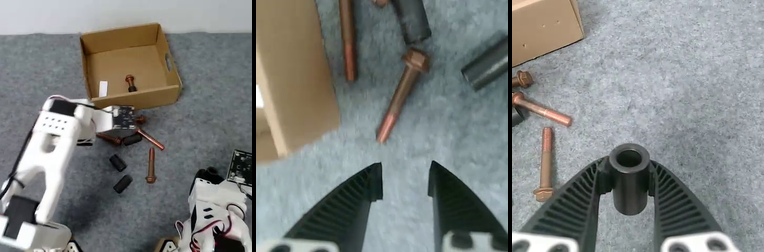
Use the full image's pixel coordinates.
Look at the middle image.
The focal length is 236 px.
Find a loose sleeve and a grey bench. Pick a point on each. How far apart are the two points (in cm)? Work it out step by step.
Loose sleeve: pixel (494, 60), depth ≈ 13.8 cm
Grey bench: pixel (480, 158), depth ≈ 17.5 cm
Difference across the image ≈ 6.2 cm
Depth difference = 17.5 - 13.8 = 3.7 cm
Distance = √(difference across the image² + depth difference²) = √(6.2² + 3.7²) = 7.2 cm
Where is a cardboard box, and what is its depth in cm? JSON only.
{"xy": [287, 78], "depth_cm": 14.5}
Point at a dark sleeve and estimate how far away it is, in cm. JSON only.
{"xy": [412, 20], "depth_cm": 14.5}
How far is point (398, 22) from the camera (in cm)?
16.3
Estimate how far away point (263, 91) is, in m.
0.132
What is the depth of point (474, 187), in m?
0.183
